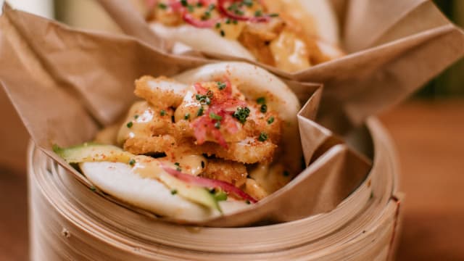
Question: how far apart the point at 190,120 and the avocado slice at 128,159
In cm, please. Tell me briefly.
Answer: distance from the point at 190,120 to the avocado slice at 128,159 is roughly 3.4 cm

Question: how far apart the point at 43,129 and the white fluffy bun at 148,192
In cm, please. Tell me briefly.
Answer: distance from the point at 43,129 to the white fluffy bun at 148,192 is roughly 8.1 cm

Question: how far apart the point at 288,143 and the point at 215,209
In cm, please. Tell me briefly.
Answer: distance from the point at 288,143 to the point at 215,209 is roughly 6.8 cm

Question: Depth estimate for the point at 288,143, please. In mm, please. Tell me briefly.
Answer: Measured from the camera, the point at 288,143 is 417 mm away.

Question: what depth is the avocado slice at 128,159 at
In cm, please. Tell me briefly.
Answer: In camera coordinates, the avocado slice at 128,159 has a depth of 38.8 cm.

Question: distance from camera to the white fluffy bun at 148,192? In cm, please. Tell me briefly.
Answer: Looking through the camera, the white fluffy bun at 148,192 is about 36.6 cm away.

